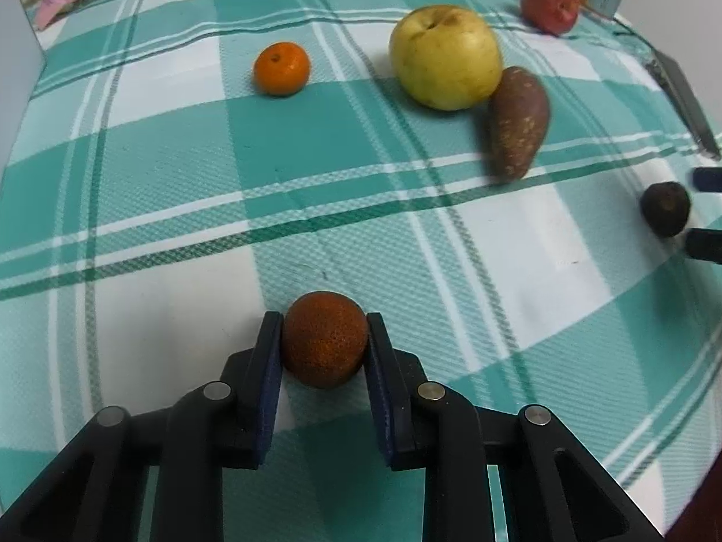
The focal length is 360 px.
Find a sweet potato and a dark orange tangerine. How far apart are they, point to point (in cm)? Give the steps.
Sweet potato: pixel (519, 121), depth ≈ 15.6 cm
Dark orange tangerine: pixel (324, 346), depth ≈ 10.0 cm
Gap across the image ≈ 13.5 cm
Depth gap = 15.6 - 10.0 = 5.6 cm
Straight-line distance = sqrt(gap across the image^2 + depth gap^2) = sqrt(13.5^2 + 5.6^2) = 14.6 cm
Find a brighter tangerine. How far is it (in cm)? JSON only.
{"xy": [282, 67], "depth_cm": 18.0}
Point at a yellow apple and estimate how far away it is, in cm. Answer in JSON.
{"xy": [444, 58], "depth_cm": 15.6}
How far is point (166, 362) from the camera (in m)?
0.122
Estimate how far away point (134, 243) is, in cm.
14.6
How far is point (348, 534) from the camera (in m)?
0.092
